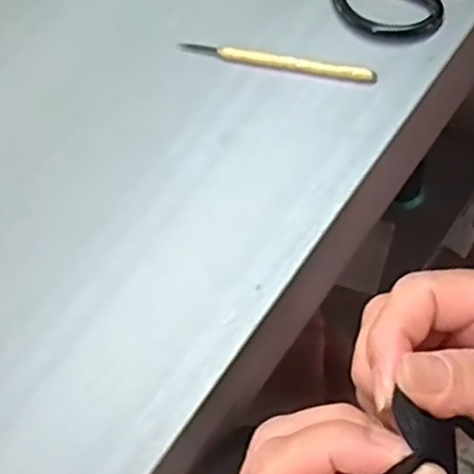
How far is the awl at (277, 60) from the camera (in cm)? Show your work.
Edges: (179, 46), (377, 78)
True size ≈ 14.4 cm
Size in pixels = sqrt((377 - 179)^2 + (78 - 46)^2) = 201 px
Focal length ≈ 700 px
Depth = focal length * true size / size in pixels = 700 * 14.4 / 201 = 50.1 cm
